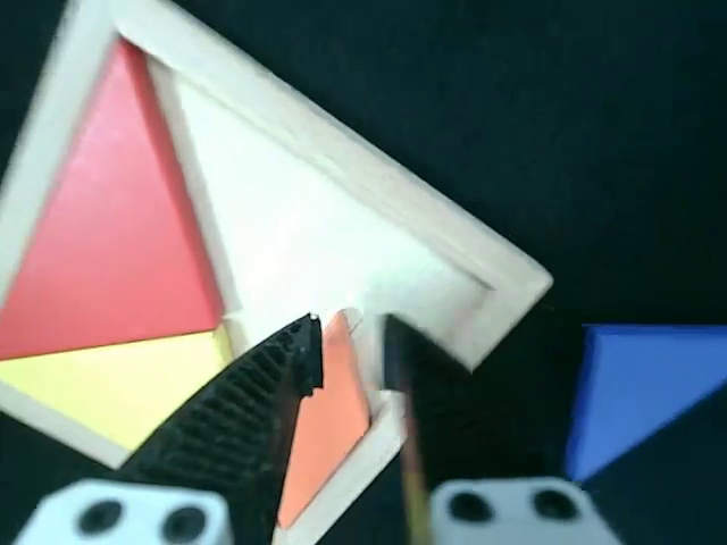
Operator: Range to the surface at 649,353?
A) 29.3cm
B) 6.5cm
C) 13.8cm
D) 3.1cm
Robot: C) 13.8cm
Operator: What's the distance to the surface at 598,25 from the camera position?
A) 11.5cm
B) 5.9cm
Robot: A) 11.5cm
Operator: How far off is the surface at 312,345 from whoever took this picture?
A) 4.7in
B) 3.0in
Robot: A) 4.7in
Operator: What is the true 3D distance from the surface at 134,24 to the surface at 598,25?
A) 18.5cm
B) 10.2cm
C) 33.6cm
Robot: B) 10.2cm
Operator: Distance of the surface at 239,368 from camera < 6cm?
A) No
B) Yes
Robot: A) No
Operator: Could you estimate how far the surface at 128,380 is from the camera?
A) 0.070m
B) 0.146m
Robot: B) 0.146m
